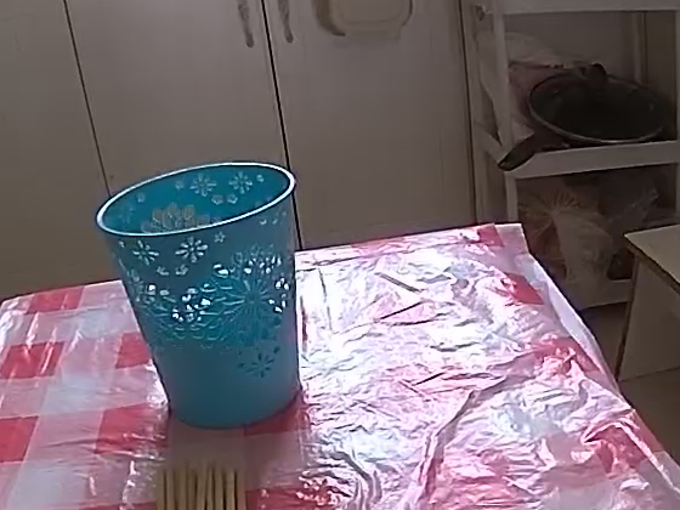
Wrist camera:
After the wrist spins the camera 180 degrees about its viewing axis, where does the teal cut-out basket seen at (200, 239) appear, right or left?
right

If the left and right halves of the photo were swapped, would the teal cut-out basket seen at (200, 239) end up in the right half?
yes

